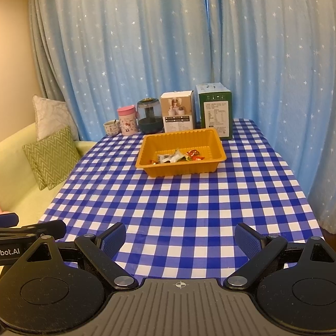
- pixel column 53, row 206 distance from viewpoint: 565 mm
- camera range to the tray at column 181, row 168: 591 mm
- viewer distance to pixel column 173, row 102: 800 mm
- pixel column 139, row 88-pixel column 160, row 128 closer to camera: pixel column 160, row 128
